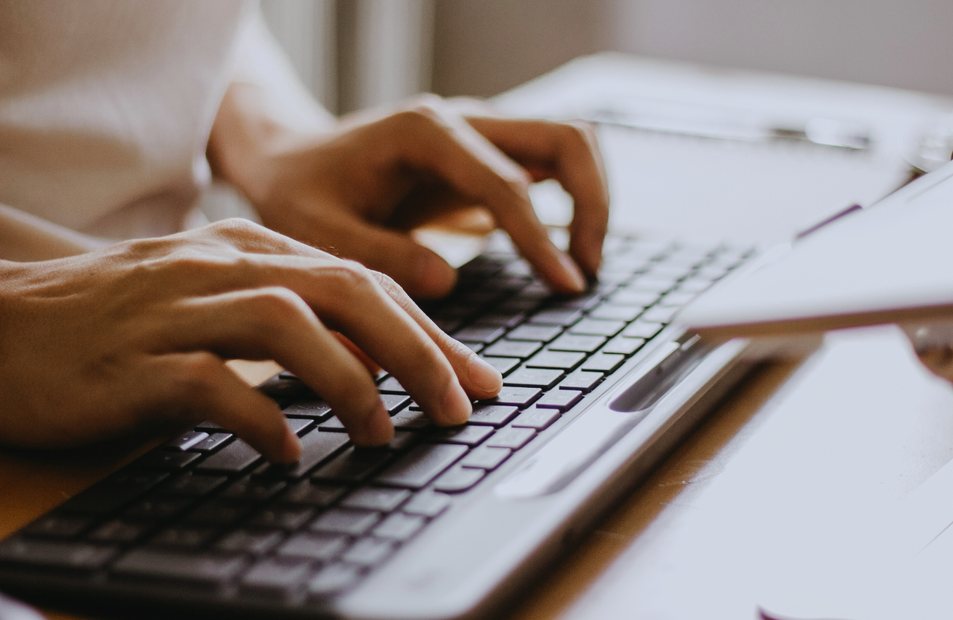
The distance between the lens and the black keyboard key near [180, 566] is 32.1cm.
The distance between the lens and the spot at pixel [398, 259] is 47.8cm.
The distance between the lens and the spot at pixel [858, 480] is 37.7cm.
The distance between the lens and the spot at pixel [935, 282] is 33.2cm.
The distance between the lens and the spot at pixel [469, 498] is 33.8cm.
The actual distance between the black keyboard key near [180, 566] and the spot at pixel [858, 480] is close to 18.2cm.
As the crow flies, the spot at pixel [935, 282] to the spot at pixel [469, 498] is 12.3cm.
